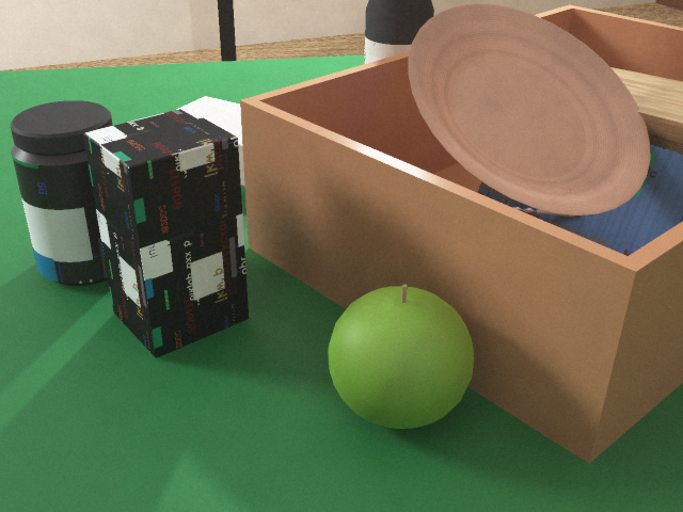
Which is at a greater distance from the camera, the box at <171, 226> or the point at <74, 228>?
The point at <74, 228>.
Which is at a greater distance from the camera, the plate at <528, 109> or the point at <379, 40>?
The point at <379, 40>.
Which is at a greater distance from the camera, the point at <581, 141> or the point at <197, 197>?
The point at <581, 141>.
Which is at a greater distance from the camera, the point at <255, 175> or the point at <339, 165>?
The point at <255, 175>.
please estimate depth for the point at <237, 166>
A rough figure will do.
47 cm.
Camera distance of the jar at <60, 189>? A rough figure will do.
51 cm.
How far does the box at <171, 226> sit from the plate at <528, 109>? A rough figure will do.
26 cm.
